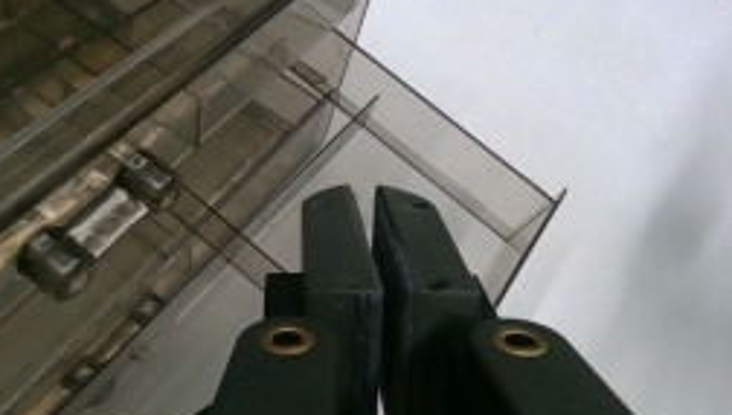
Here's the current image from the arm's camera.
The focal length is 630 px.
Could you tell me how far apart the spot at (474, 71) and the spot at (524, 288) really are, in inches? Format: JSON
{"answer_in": 4.5}
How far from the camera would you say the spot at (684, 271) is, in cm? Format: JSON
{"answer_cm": 27.7}
